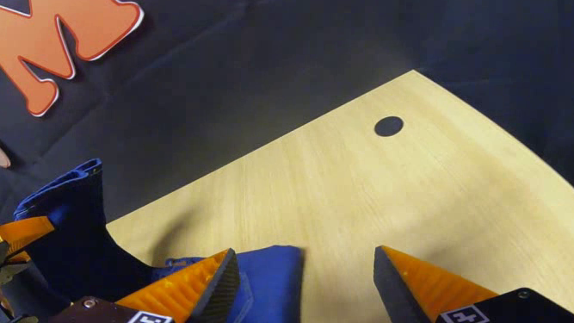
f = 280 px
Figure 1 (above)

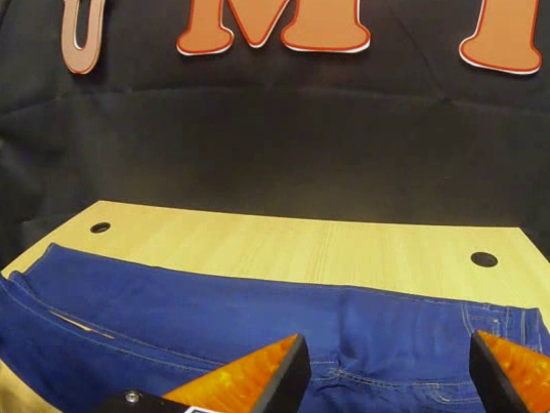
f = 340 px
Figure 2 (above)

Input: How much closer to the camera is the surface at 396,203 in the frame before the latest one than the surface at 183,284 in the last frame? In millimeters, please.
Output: 161 mm
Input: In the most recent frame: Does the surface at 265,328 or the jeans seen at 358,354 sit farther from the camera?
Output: the surface at 265,328
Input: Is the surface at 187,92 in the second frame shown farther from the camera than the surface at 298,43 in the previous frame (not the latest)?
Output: yes
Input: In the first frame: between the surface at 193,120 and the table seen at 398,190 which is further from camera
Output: the surface at 193,120
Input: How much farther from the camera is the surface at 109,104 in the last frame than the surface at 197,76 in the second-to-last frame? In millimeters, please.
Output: 153 mm
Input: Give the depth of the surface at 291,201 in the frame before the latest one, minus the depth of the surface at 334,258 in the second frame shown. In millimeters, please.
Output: -120 mm
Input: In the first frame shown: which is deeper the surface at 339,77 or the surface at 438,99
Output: the surface at 339,77
